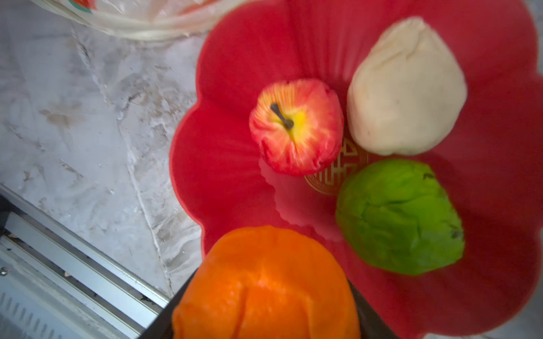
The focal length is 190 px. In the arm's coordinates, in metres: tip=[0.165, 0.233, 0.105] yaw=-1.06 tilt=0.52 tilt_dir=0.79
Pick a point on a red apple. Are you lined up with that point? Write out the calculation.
Red apple: at (297, 114)
Spot straight below the gripper: (283, 229)
Offset right in the image ≈ 0.013 m
Offset up in the image ≈ 0.082 m
Image right, in the arm's axes = (cos(yaw), sin(yaw)) = (cos(-1.06), sin(-1.06)) = (0.489, -0.872)
Image up, in the arm's axes = (-sin(yaw), cos(yaw)) = (0.872, 0.489)
Move = offset right × image right + offset up × image up = 0.013 × (0.489, -0.872) + 0.082 × (0.872, 0.489) = (0.078, 0.029) m
New position = tip + move = (0.165, 0.233) + (0.078, 0.029) = (0.243, 0.262) m
Distance to move = √(0.078² + 0.029²) = 0.083 m
Lined up (within 0.02 m)? 0.083 ≥ 0.02, so no
